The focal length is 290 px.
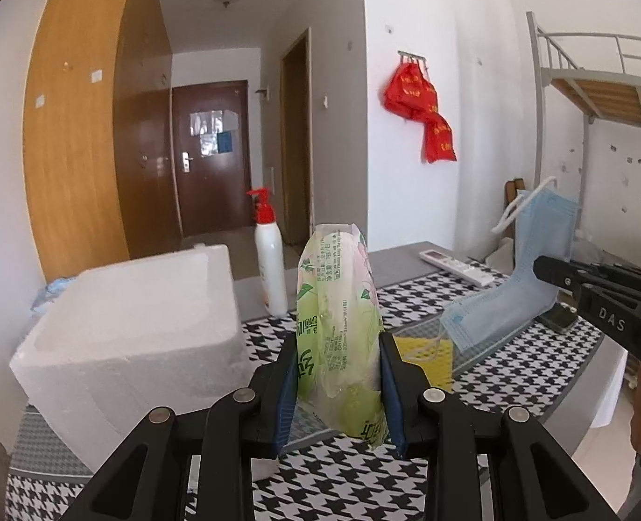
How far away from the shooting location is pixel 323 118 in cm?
180.5

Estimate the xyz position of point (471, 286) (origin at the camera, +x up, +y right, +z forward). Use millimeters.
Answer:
(-51, 296, 507)

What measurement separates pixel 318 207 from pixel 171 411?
2.159 meters

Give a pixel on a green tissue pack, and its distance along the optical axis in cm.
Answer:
(338, 324), 10.1 cm

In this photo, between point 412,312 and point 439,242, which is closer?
point 412,312

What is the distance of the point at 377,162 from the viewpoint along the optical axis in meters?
1.453

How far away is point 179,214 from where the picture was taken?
349.7 cm

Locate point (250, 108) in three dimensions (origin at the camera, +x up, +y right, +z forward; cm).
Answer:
(202.9, -96.5, 338.2)

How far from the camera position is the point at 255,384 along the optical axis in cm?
8.6

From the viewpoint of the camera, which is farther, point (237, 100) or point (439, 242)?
point (237, 100)

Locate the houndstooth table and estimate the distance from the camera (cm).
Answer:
(335, 488), 18.8 cm

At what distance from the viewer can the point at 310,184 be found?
87.19 inches

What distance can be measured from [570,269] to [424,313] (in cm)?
30.6

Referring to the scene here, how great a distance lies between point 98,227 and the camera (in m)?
1.095

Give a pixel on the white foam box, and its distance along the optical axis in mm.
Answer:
[134,329], 146 mm

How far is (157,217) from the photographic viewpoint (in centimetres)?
202.7

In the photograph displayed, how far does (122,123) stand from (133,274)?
4.753 ft

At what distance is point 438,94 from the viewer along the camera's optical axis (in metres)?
1.437

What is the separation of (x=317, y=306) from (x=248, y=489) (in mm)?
71
